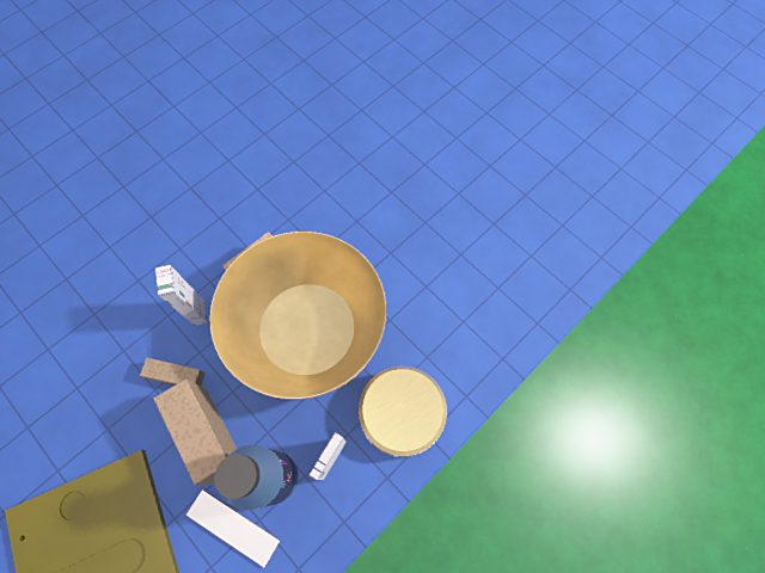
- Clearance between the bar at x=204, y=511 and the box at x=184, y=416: 0.009 metres
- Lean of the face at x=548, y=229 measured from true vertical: 90 deg
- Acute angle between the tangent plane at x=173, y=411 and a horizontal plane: 0 deg
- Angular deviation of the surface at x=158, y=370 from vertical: 90 deg
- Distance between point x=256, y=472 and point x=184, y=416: 0.127 metres
